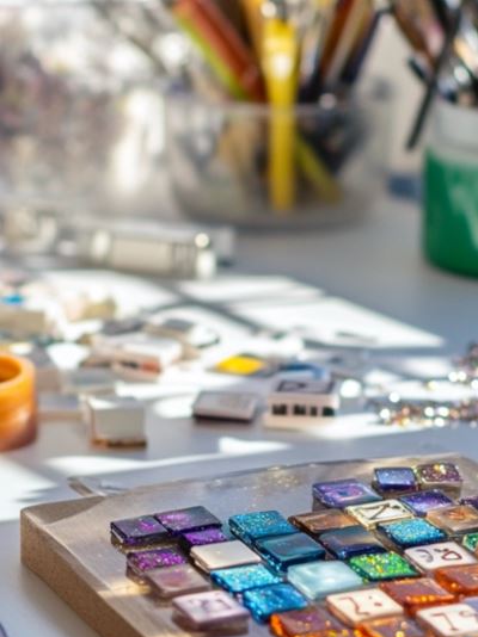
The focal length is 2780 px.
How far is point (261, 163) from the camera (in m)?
1.085
